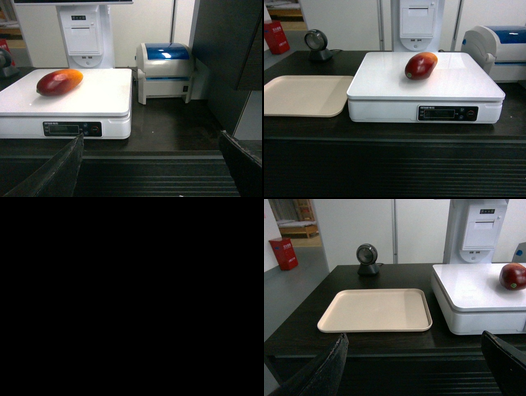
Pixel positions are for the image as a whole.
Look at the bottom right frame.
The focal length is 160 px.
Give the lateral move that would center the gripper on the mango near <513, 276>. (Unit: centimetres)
26.0 right

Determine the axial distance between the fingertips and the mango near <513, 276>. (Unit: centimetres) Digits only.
27.9

